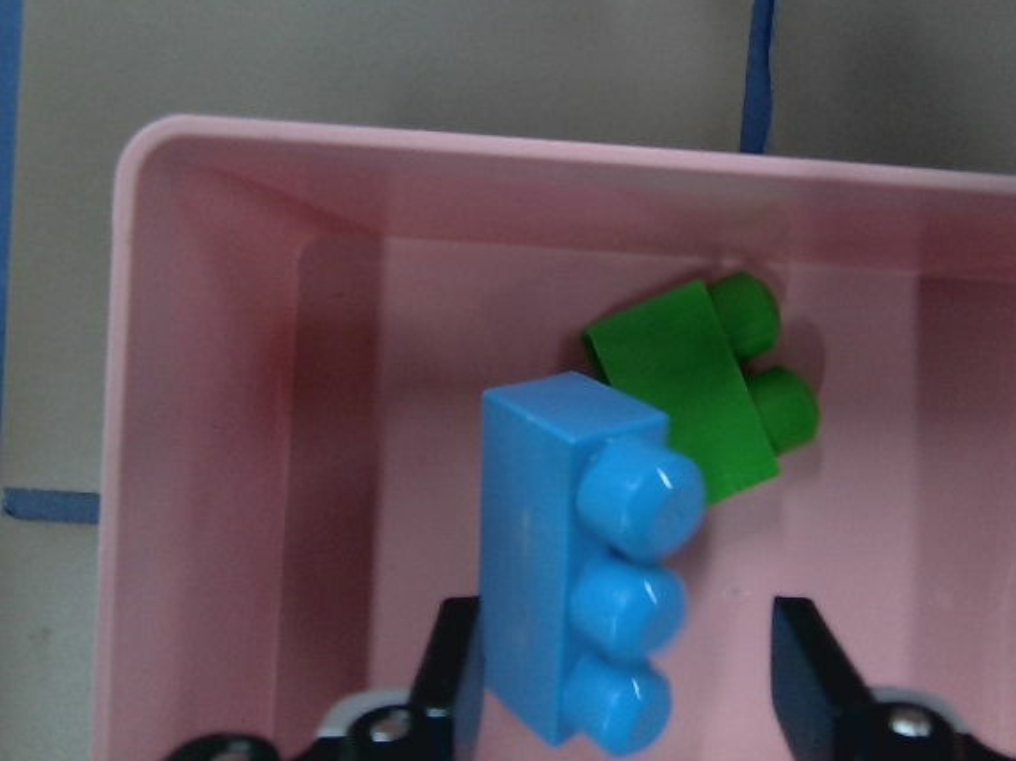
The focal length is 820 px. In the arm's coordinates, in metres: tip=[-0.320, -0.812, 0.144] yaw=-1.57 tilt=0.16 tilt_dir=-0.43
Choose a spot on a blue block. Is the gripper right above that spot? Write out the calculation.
Blue block: pixel (591, 498)
Where the gripper would land: (621, 596)
Error right in the picture ≈ -0.007 m
Error up in the picture ≈ 0.022 m
Picture right, in the arm's axes = (cos(yaw), sin(yaw)) = (cos(-1.57), sin(-1.57)) = (0.001, -1.000)
Picture up, in the arm's axes = (-sin(yaw), cos(yaw)) = (1.000, 0.001)
Move = error right × picture right + error up × picture up = -0.007 × (0.001, -1.000) + 0.022 × (1.000, 0.001) = (0.022, 0.007) m
Goal = tip + move = (-0.320, -0.812) + (0.022, 0.007) = (-0.298, -0.805) m
Distance to move = √(0.022² + 0.007²) = 0.023 m
Lined up (within 0.02 m)? 0.023 ≥ 0.02, so no
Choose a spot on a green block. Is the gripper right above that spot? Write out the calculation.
Green block: pixel (669, 351)
Where the gripper would land: (621, 596)
Error right in the picture ≈ 0.025 m
Error up in the picture ≈ 0.057 m
Picture right, in the arm's axes = (cos(yaw), sin(yaw)) = (cos(-1.57), sin(-1.57)) = (0.001, -1.000)
Picture up, in the arm's axes = (-sin(yaw), cos(yaw)) = (1.000, 0.001)
Move = error right × picture right + error up × picture up = 0.025 × (0.001, -1.000) + 0.057 × (1.000, 0.001) = (0.057, -0.025) m
Goal = tip + move = (-0.320, -0.812) + (0.057, -0.025) = (-0.263, -0.837) m
Distance to move = √(0.057² + (-0.025)²) = 0.062 m
Lined up (within 0.02 m)? 0.062 ≥ 0.02, so no
